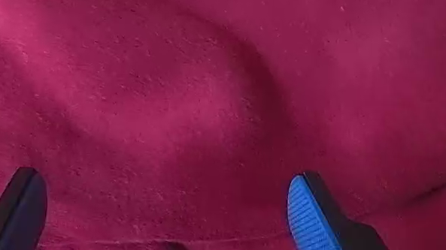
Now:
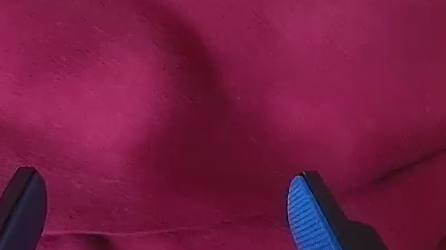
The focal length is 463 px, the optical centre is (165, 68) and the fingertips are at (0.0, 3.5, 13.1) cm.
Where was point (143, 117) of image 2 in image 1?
[218, 134]
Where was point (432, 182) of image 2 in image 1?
out of view
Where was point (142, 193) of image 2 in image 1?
[215, 204]
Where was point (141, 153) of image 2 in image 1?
[215, 168]
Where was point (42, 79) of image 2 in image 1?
[127, 97]
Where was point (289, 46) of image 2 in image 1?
[344, 72]
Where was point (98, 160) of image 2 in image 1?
[178, 173]
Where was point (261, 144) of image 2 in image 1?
[319, 161]
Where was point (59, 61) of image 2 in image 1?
[144, 81]
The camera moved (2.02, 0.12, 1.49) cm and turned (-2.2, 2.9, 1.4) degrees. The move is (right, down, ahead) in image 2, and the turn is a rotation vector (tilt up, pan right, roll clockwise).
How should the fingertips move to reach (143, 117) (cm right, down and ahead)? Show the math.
In image 1: (218, 134)
Lens distortion: small
With the camera's turn undone = (218, 134) rotated by (2.2, -2.9, -1.4) degrees = (196, 115)
Shift in x = 196 - 143 = 53 px
Pixels from centre = 196 - 165 = 31 px
Depth = (focal length * move right - pixels from centre * move ahead) / shift = (463 * 2.02 - 31 * 1.49) / 53 = (935.26 - 46.19) / 53 = 889.07 / 53 = 16.8 cm
Right of the camera = (x - centre x) * depth / focal length = (143 - 165) * 16.8 / 463 = -0.8 cm
Down from the camera = (y - centre y) * depth / focal length = (117 - 68) * 16.8 / 463 = 1.8 cm
Offset = (right, down, depth) - fingertips = (-0.8, 1.8, 16.8) - (0.0, 3.5, 13.1) = (-0.8, -1.7, 3.7) cm
If I closed now, would that point be between the fingertips? no
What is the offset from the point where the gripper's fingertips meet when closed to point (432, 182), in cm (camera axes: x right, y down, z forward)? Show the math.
In image 1: out of view, so can't triangulate
Estimated depth: about 18.2 cm
Right of the camera: about 12.2 cm
Down from the camera: about 5.2 cm
Offset = (right, down, depth) - fingertips = (12.2, 5.2, 18.2) - (0.0, 3.5, 13.1) = (12.2, 1.7, 5.1) cm
If I closed now, would that point be between the fingertips? no
